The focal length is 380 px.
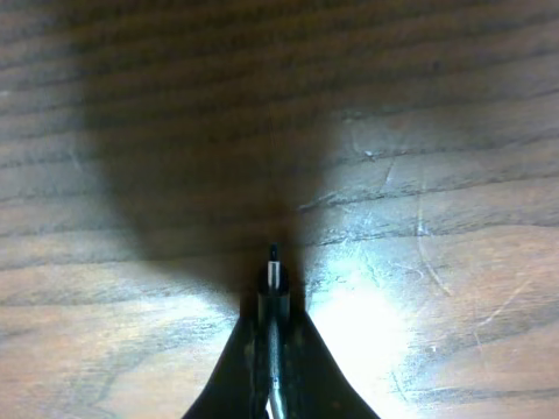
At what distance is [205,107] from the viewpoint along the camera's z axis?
0.212 feet

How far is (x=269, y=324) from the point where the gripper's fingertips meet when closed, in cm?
1.0

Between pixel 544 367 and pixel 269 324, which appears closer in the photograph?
pixel 269 324

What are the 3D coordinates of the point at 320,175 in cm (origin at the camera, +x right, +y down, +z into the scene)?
(0.8, -0.7, 7.2)

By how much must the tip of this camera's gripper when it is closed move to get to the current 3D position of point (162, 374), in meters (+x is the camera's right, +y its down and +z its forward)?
(-0.029, 0.012, 0.011)

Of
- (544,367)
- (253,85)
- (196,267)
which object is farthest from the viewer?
(544,367)

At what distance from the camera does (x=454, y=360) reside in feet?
0.346

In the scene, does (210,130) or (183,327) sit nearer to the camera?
(210,130)

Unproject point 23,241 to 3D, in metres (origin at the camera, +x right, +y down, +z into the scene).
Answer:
(-0.055, 0.007, 0.079)

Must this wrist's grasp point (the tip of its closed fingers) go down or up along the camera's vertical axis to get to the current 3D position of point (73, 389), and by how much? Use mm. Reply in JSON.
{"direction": "down", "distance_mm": 19}

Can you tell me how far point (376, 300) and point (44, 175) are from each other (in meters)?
0.077

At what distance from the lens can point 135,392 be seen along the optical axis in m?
0.111

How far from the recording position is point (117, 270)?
0.084 metres

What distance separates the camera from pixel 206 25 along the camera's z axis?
0.058 m

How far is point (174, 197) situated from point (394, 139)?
43 mm

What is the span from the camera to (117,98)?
0.063m

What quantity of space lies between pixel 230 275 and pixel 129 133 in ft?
0.124

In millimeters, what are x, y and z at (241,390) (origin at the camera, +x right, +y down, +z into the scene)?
(-6, 31, 64)

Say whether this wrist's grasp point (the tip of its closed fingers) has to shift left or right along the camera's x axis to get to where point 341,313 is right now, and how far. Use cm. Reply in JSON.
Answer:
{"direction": "right", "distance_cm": 1.9}

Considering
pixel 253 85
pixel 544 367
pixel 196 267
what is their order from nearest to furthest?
1. pixel 253 85
2. pixel 196 267
3. pixel 544 367

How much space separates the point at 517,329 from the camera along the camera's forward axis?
0.099 meters

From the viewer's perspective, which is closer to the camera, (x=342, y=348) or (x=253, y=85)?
(x=253, y=85)

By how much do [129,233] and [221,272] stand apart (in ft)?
0.072

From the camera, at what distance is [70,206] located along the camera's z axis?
7.5 centimetres

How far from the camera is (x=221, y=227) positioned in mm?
79

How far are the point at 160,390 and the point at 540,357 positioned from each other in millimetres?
108
